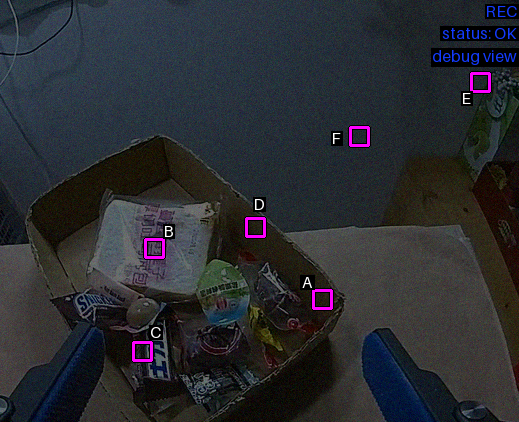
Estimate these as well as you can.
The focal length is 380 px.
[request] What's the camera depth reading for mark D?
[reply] 32.2 cm
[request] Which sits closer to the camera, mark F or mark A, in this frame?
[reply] mark A
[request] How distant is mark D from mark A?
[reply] 8.4 cm
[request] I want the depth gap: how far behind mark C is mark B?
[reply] 4.8 cm
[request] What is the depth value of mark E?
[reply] 67.9 cm
